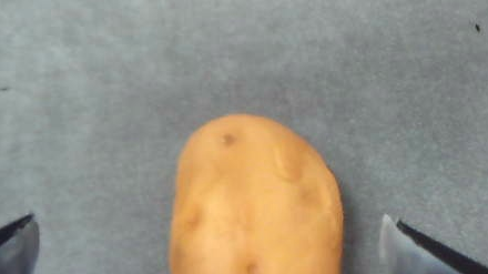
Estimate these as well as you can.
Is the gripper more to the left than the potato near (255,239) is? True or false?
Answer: True.
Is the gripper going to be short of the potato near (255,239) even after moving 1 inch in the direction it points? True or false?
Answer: False.
